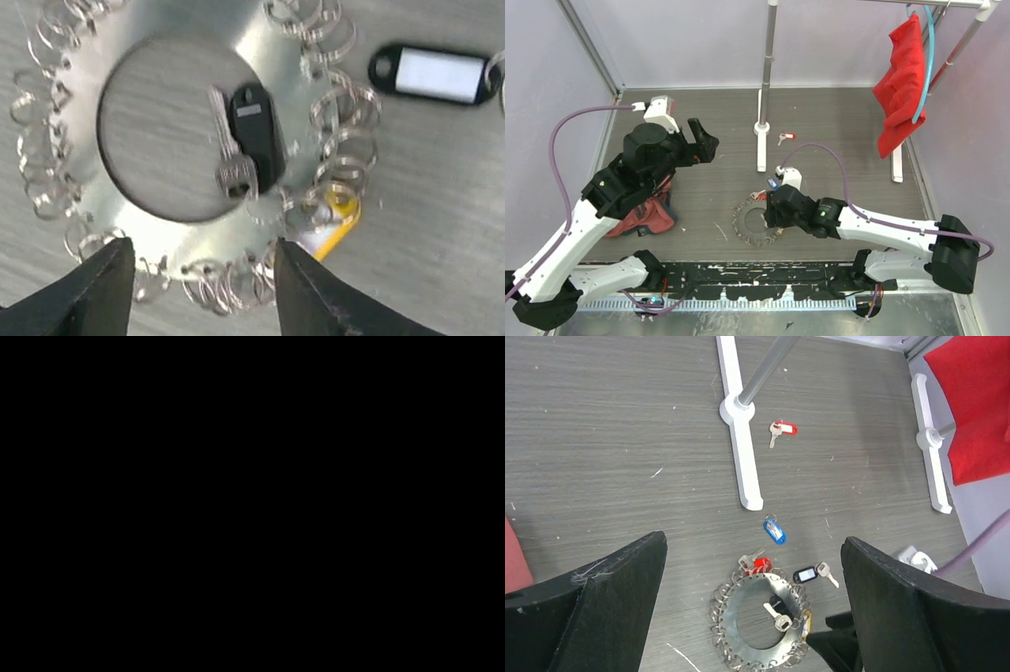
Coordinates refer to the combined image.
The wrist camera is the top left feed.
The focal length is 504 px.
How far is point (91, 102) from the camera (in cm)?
24.1
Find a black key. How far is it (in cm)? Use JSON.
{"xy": [249, 135], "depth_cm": 21.9}
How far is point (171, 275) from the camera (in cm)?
24.5
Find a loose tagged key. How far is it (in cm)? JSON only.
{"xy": [431, 73], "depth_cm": 19.4}
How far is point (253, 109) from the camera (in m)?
0.217
